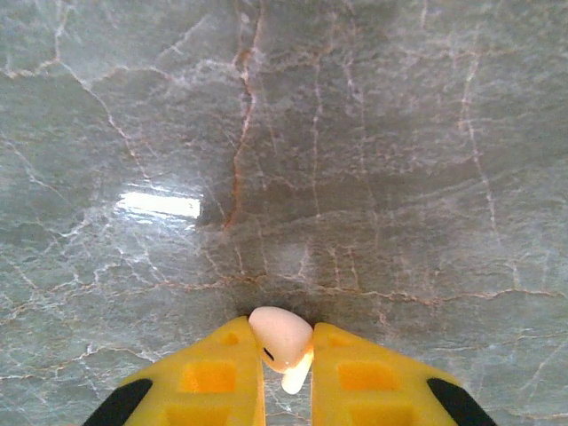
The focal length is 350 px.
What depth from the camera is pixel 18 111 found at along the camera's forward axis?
6.4cm

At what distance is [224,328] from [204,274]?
1.4 centimetres

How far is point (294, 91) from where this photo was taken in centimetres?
6.1

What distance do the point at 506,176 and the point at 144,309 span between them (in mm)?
90

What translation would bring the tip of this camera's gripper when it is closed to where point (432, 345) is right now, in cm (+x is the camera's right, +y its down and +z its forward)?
(3.9, 0.2, 0.1)

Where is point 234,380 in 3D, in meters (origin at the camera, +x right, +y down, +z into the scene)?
(-0.010, 0.032, 0.065)

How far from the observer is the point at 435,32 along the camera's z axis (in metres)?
0.055

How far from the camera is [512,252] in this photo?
78 mm

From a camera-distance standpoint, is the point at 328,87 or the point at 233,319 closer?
the point at 328,87

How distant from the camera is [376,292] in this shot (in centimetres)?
8.5

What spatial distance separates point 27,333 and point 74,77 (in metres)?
0.078

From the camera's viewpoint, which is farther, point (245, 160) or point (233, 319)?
point (233, 319)

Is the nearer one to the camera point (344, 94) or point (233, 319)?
point (344, 94)

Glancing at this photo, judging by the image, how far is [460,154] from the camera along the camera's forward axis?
0.217ft

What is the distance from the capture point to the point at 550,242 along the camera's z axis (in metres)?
0.076

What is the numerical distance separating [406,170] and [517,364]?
7.3 cm

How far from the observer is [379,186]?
7.0cm

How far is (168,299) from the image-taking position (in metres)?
0.089

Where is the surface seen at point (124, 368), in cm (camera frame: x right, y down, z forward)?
(-5.0, 4.8, 10.5)

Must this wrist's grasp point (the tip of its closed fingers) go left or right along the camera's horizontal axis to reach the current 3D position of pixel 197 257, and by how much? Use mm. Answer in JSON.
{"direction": "left", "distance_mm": 22}

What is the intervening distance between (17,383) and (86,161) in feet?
0.296

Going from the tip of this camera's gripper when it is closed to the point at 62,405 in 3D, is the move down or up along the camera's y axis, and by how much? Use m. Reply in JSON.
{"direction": "down", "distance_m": 0.031}

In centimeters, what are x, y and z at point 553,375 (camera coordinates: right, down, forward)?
(7.7, 4.8, 10.0)

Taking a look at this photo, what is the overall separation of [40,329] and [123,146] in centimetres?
6.6

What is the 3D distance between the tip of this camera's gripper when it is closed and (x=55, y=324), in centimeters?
6.5
